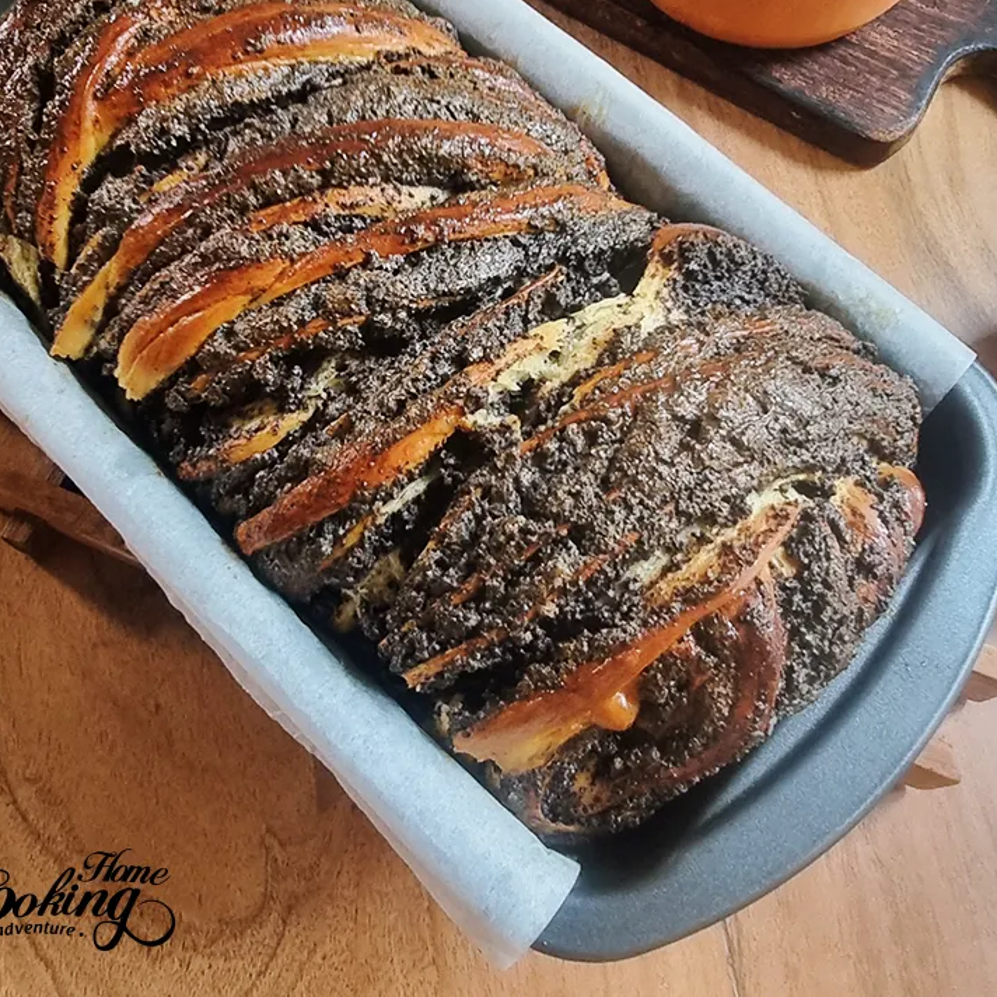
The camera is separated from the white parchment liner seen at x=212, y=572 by forty centimetres.
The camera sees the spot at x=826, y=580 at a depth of thirty-seven centimetres.
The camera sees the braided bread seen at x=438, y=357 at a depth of thirty-nine centimetres.
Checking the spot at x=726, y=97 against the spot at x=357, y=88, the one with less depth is the spot at x=357, y=88.
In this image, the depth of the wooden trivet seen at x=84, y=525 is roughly forty-six centimetres.
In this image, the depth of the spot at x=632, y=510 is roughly thirty-eight centimetres.
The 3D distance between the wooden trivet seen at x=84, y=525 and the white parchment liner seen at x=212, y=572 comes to seven centimetres.
